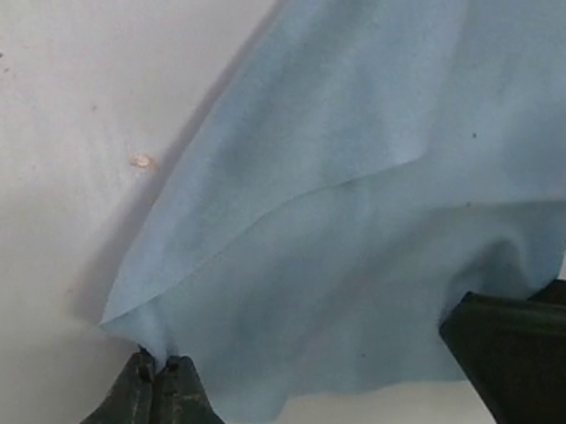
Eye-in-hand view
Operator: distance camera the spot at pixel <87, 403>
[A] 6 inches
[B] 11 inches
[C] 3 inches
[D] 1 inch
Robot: [A] 6 inches
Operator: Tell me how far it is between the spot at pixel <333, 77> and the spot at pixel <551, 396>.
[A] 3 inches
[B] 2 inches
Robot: [A] 3 inches
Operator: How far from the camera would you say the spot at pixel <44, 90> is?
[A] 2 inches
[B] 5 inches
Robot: [B] 5 inches
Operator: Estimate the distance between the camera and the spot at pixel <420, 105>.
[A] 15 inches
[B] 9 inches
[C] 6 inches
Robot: [C] 6 inches
